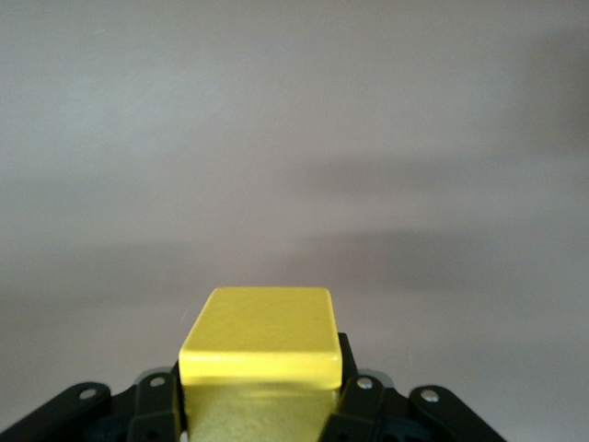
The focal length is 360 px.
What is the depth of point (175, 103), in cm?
29.4
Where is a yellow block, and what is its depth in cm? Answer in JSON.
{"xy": [260, 359], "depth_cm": 11.9}
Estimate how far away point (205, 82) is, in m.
0.290
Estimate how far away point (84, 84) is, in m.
0.291
